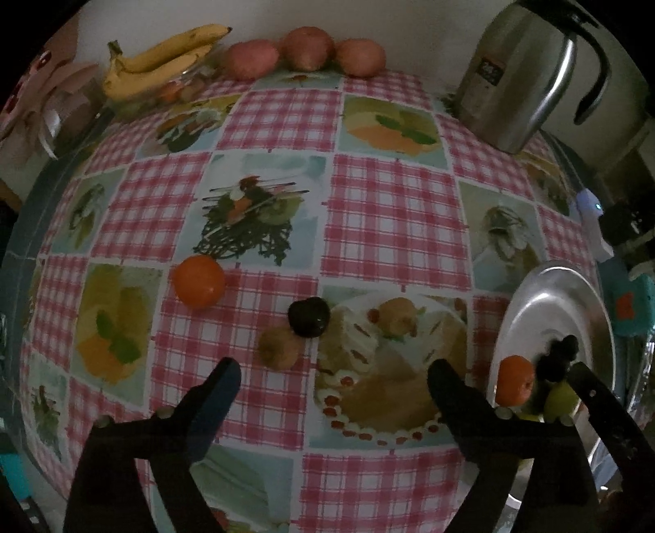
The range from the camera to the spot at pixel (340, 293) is 18.0 cm.
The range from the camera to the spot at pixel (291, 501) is 13.2 cm.
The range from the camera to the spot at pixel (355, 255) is 18.9 cm.
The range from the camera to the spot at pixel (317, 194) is 20.2 cm.
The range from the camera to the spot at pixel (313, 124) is 22.7 cm.
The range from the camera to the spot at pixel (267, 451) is 14.5 cm.
